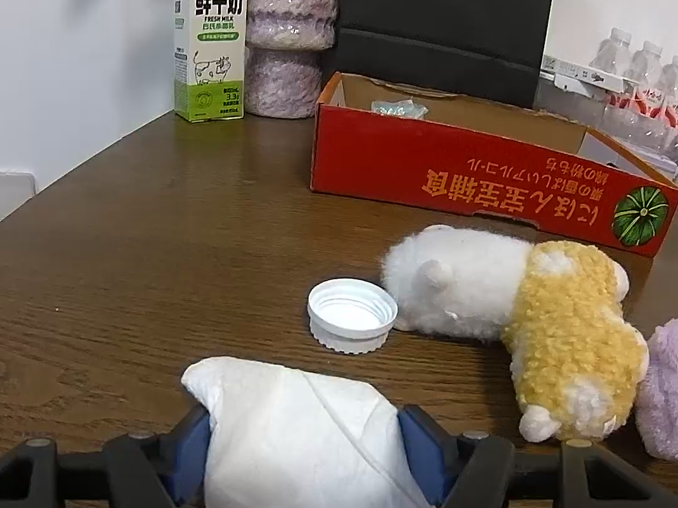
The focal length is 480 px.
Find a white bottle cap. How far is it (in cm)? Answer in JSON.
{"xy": [352, 314], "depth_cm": 21.3}
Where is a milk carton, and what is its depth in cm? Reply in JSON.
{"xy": [212, 35], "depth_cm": 48.7}
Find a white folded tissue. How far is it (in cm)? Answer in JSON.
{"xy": [262, 390], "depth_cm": 14.5}
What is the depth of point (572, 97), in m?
0.51
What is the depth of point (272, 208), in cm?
34.3
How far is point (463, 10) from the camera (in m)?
0.47
